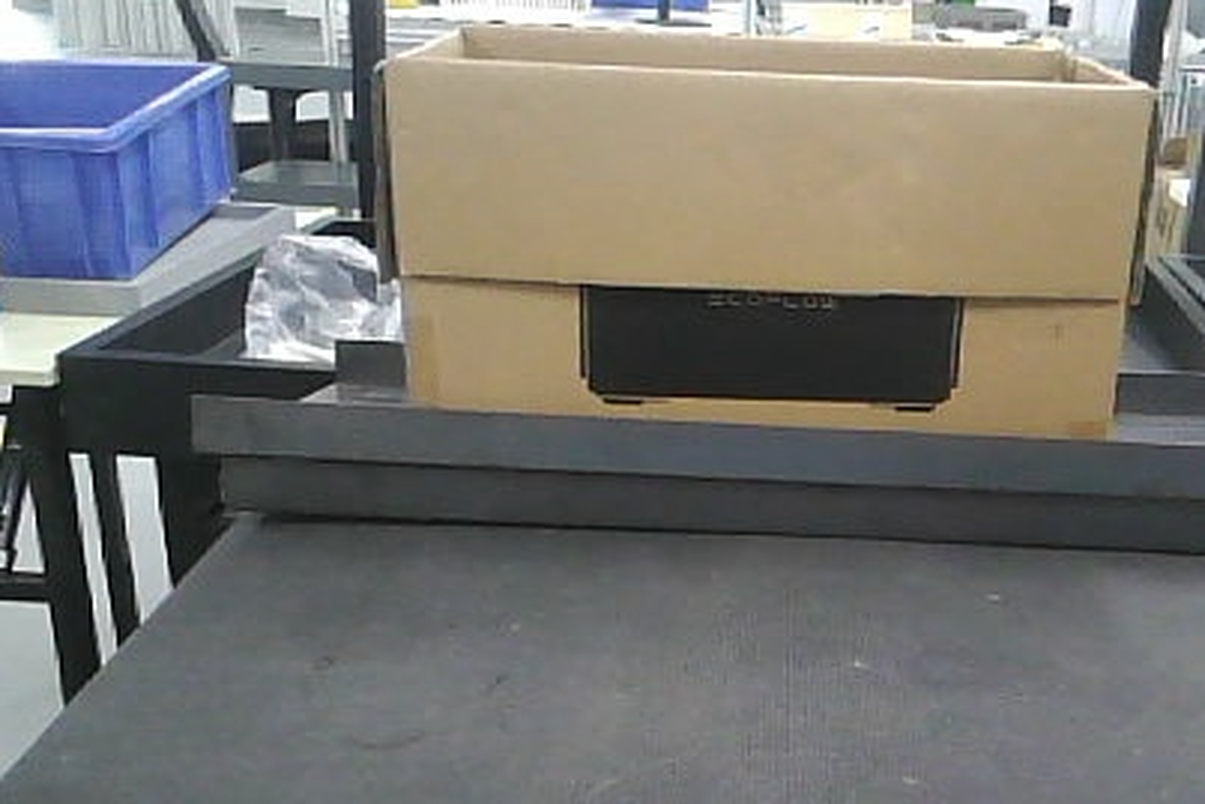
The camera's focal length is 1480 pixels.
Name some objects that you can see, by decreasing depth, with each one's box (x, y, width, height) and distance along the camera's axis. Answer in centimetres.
- clear plastic bag: [245, 236, 156, 132], 140.5 cm
- cardboard box: [386, 27, 768, 409], 90.0 cm

